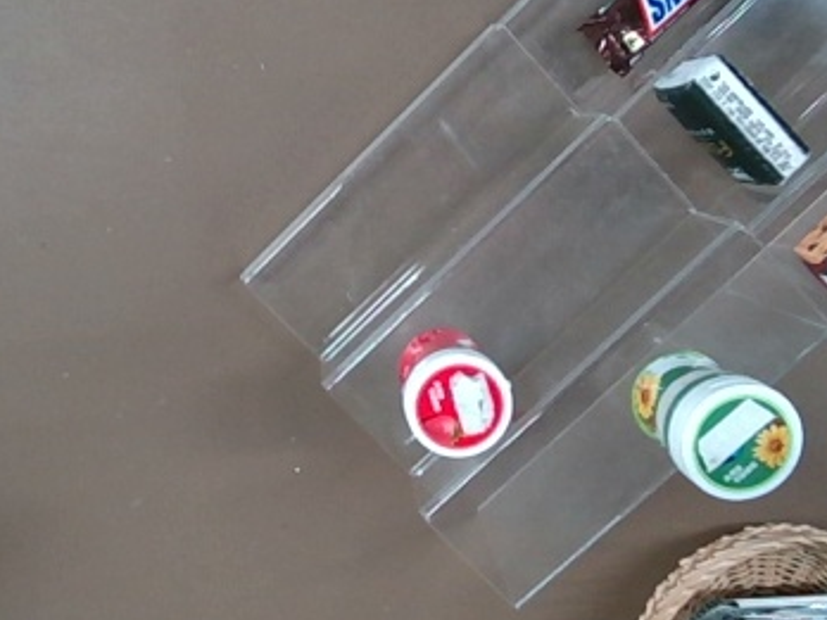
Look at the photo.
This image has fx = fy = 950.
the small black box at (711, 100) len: 8 centimetres
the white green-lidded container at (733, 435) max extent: 8 centimetres
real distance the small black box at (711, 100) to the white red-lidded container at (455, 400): 20 centimetres
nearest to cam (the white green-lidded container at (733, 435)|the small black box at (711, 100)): the white green-lidded container
